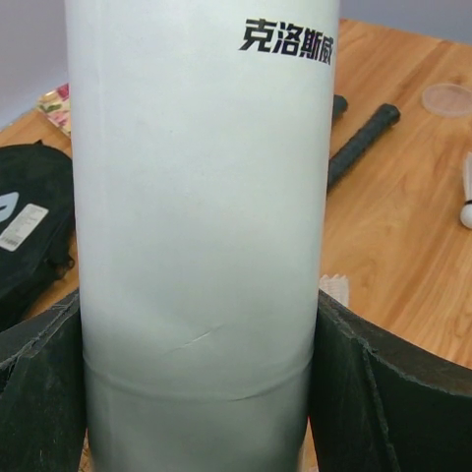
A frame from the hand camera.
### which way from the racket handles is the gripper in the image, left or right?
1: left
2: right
1

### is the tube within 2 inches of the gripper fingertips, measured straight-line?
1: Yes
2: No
2

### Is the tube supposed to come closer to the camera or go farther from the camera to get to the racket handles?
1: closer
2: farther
2

